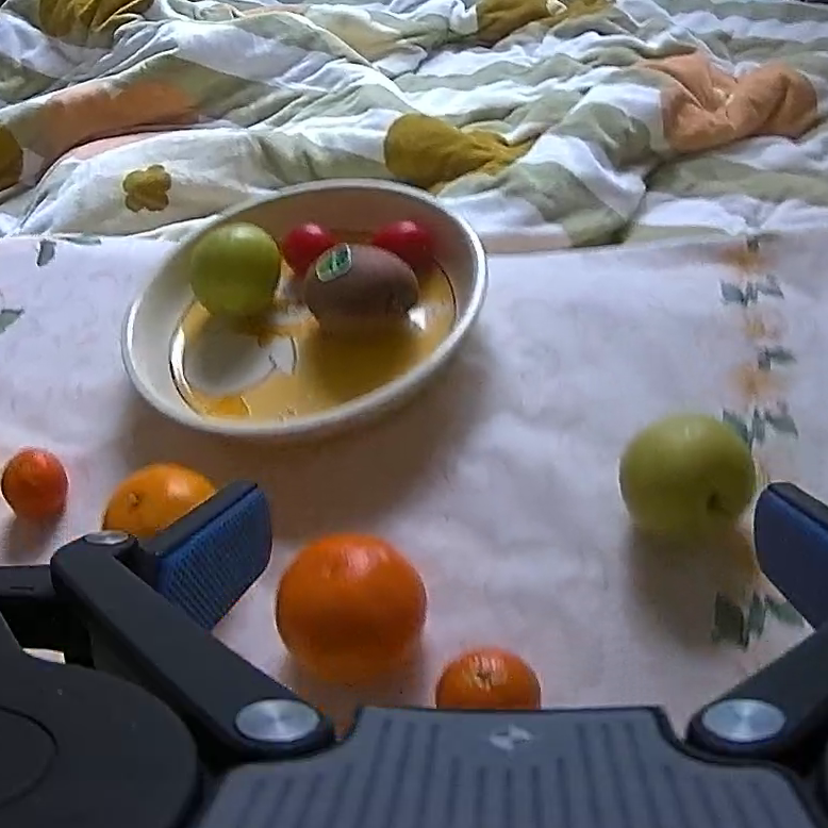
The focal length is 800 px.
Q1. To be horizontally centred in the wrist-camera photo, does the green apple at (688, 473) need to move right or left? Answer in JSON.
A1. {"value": "left"}

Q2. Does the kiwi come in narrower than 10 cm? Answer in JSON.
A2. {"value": true}

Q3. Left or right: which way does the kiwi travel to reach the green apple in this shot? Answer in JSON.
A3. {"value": "right"}

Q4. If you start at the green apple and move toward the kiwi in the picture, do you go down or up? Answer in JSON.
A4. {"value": "up"}

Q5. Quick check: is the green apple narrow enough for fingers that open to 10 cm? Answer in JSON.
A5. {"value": true}

